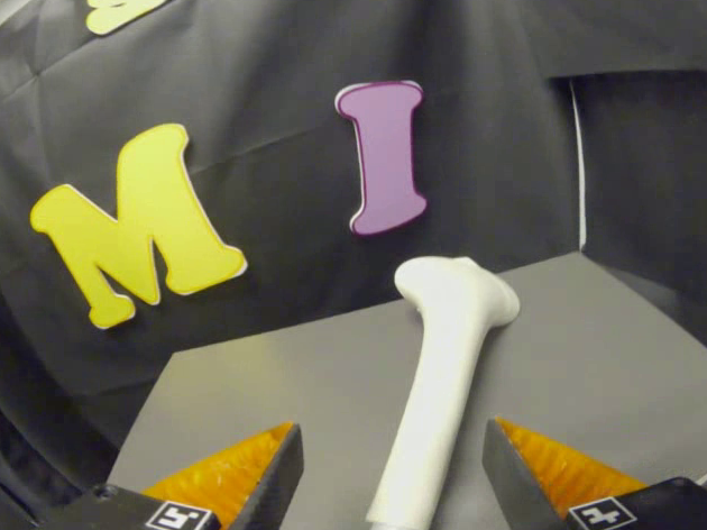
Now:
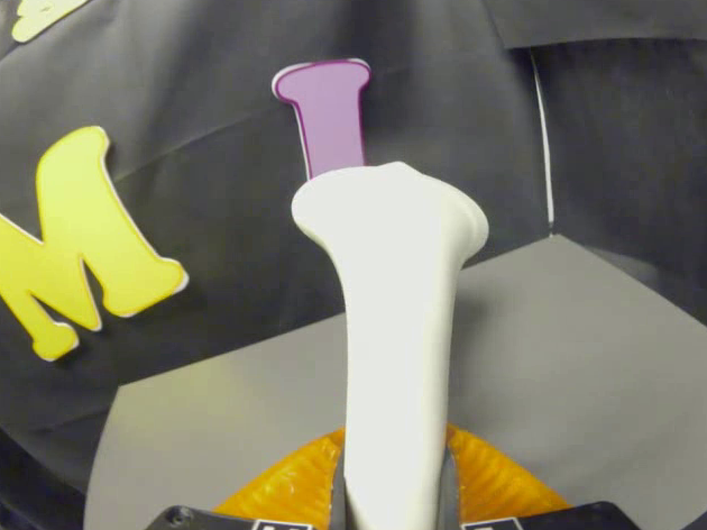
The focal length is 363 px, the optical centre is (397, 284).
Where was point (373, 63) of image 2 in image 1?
[425, 86]
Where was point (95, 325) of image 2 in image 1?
[154, 299]
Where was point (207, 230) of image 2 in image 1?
[267, 225]
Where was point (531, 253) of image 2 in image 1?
[557, 268]
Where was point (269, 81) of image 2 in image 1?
[333, 97]
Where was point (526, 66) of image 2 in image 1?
[565, 94]
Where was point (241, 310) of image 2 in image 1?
[291, 300]
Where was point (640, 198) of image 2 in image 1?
[661, 223]
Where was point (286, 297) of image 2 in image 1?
[333, 288]
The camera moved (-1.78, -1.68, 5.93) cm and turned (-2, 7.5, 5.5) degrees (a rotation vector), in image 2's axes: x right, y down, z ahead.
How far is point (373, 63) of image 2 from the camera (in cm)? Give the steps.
In image 1: (425, 86)
Lens distortion: too large to triangulate
Estimated depth ≈ 44.5 cm
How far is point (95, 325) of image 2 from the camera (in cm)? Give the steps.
In image 1: (154, 299)
Lens distortion: too large to triangulate
Estimated depth ≈ 42.8 cm
